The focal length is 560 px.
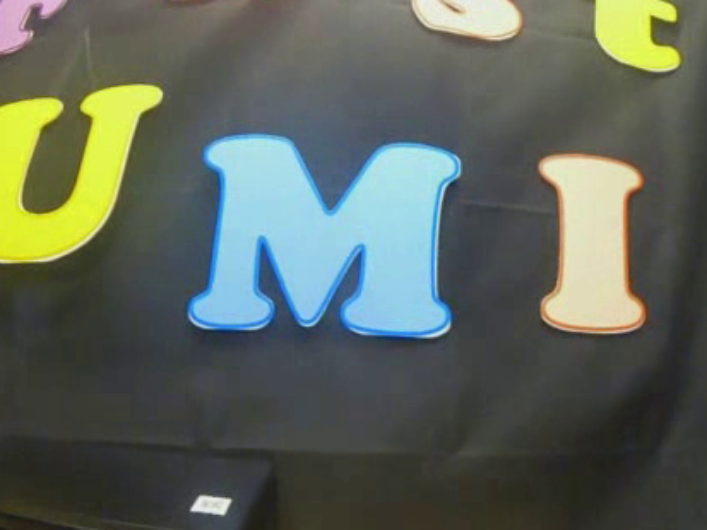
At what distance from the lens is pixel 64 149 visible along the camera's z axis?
29.54 inches

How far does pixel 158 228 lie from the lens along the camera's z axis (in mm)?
729

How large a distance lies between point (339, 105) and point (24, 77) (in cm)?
55.4

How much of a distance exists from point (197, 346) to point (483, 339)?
1.232 ft

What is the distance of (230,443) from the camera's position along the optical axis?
0.666 m

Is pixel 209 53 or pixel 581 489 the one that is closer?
pixel 581 489

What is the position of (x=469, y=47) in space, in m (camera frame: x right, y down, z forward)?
(0.170, -0.408, 0.810)

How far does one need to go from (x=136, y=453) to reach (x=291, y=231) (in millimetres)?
371

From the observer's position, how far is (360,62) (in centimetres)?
79.5

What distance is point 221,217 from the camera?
0.732m

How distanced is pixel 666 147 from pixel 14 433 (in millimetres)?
1110

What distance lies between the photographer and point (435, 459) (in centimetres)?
66.5

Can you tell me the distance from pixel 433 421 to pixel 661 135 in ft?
2.087

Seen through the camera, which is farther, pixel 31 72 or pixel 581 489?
pixel 31 72

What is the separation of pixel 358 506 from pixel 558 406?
12.30 inches

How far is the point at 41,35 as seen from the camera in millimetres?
798

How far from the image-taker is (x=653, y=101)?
800mm

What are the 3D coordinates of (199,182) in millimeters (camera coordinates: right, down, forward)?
(-213, -138, 744)

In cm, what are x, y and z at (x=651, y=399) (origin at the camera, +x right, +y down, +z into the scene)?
(42.6, 20.1, 68.3)

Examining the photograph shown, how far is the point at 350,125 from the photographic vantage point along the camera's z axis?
0.768 meters
